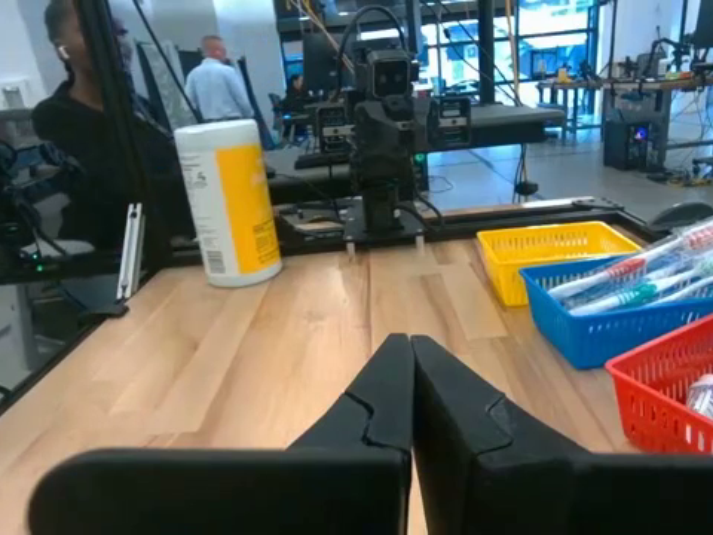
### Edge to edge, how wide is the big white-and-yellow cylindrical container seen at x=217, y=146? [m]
0.10 m

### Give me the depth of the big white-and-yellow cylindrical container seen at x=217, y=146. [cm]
59 cm

